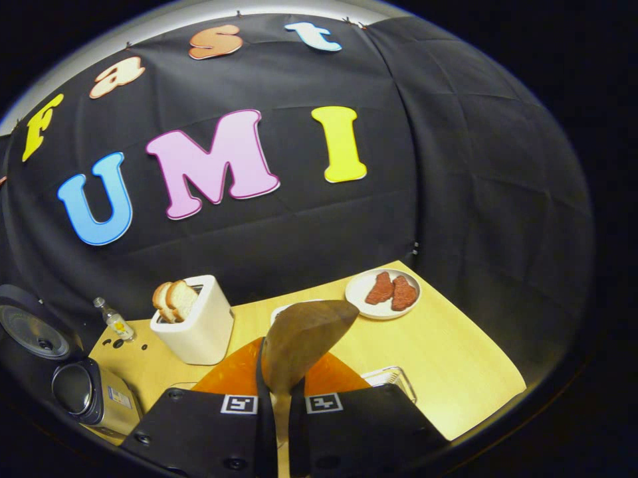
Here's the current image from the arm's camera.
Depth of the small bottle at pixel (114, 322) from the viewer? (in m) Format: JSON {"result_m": 0.357}
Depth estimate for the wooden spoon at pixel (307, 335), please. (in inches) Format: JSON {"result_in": 2.9}
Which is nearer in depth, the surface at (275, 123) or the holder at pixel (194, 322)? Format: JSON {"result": "holder at pixel (194, 322)"}
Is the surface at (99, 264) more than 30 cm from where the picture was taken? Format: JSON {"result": true}
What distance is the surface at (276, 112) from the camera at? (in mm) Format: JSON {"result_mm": 546}
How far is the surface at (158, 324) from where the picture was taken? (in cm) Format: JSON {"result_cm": 30.6}
